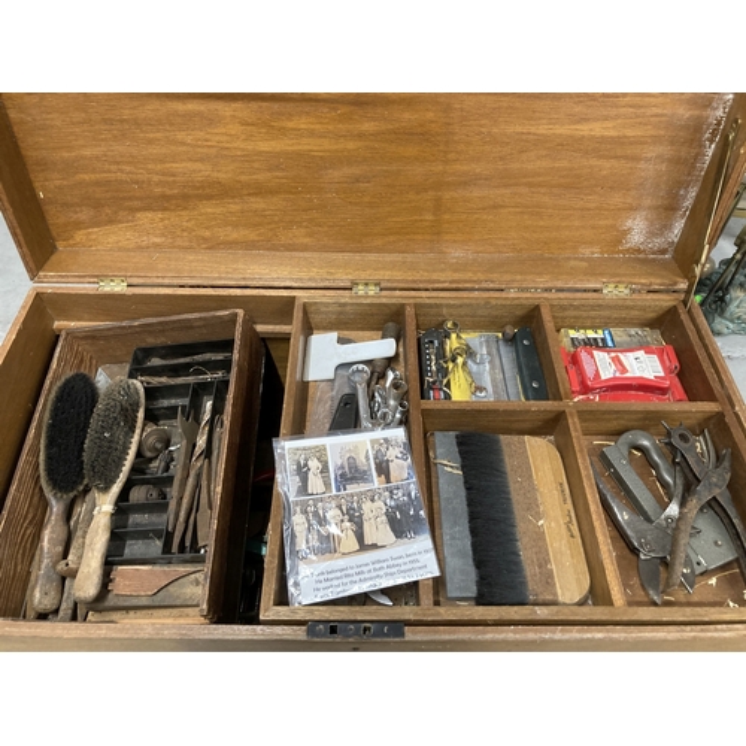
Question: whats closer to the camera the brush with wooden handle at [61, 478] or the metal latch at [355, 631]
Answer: metal latch

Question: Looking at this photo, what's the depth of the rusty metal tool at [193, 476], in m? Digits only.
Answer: 0.812

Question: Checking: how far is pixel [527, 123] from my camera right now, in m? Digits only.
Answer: 0.817

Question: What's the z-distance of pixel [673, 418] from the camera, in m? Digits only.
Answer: 0.832

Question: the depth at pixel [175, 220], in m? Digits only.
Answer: 0.895

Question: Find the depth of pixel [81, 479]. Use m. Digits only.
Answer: 0.819

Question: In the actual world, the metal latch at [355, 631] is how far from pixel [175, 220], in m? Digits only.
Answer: 0.523

